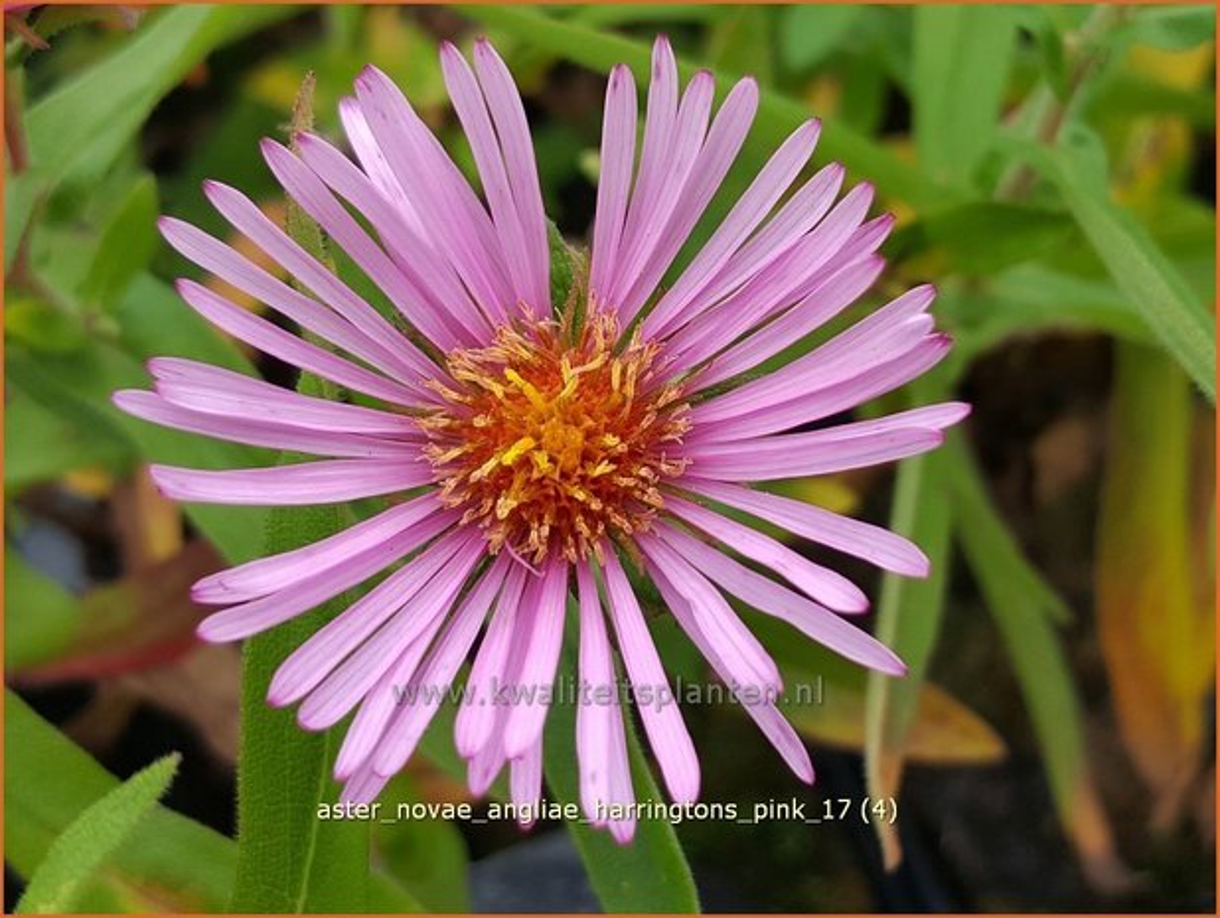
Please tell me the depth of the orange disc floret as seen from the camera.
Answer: 4 inches
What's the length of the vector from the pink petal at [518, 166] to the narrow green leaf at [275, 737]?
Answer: 1 inch
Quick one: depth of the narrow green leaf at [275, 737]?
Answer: 4 inches
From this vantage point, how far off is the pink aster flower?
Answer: 4 inches
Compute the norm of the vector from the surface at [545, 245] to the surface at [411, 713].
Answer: 1 inch
